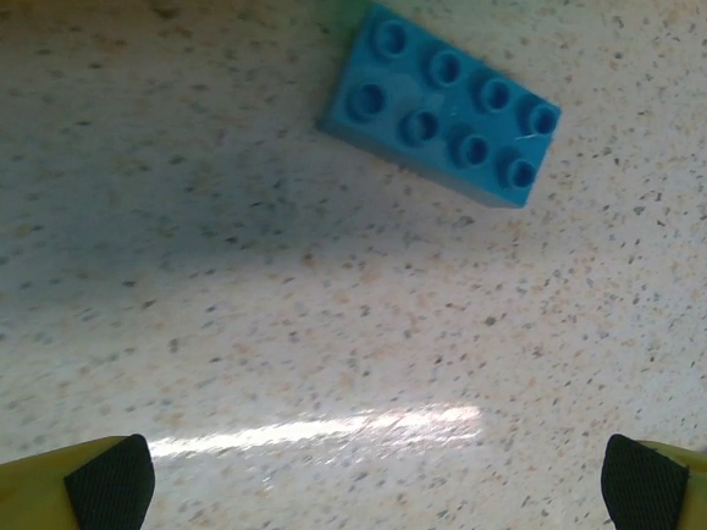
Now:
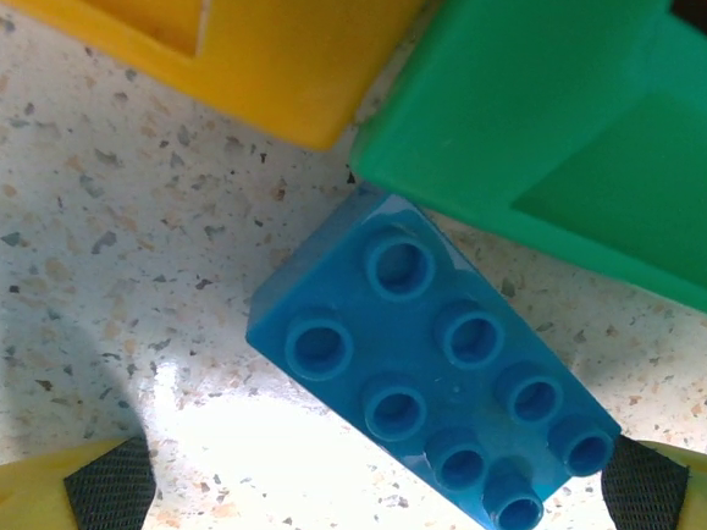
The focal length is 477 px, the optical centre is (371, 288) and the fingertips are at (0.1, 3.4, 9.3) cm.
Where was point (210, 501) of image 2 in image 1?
[357, 274]
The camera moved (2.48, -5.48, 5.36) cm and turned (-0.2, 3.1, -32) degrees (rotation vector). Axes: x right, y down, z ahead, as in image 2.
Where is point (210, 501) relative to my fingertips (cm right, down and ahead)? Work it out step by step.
In image 1: (357, 274)
Lens distortion: small
Corrected for the turn = (357, 274) rotated by (0.2, -3.1, 32) degrees = (342, 260)
Disparity in y = 260 - 501 = -241 px
Pixels from centre = 260 - 288 = -28 px
Depth = (focal length * move down - pixels from centre * move ahead) / disparity = (477 * (-5.48) - (-28) * 5.36) / (-241) = (-2613.96 - (-150.08)) / (-241) = -2463.88 / (-241) = 10.2 cm
Right of the camera = (x - centre x) * depth / focal length = (210 - 371) * 10.2 / 477 = -3.4 cm
Down from the camera = (y - centre y) * depth / focal length = (501 - 288) * 10.2 / 477 = 4.6 cm
Offset = (right, down, depth) - fingertips = (-3.4, 4.6, 10.2) - (0.1, 3.4, 9.3) = (-3.5, 1.2, 0.9) cm
Between the fingers? maybe
